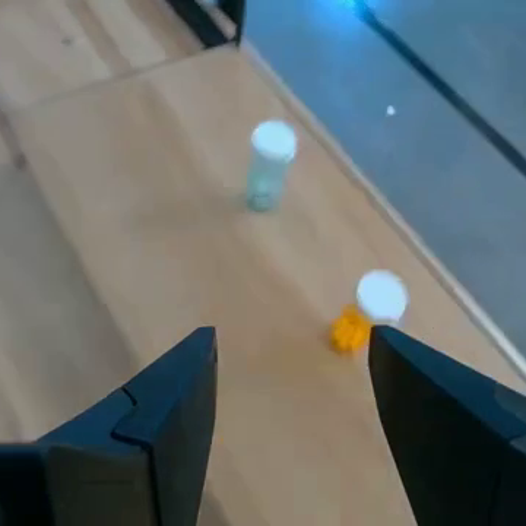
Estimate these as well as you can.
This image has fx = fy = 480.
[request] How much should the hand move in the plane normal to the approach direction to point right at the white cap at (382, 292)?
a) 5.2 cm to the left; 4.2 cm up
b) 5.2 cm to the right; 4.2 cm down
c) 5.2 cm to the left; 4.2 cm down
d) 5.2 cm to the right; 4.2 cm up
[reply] b)
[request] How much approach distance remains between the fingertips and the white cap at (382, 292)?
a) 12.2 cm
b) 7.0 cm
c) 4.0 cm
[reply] a)
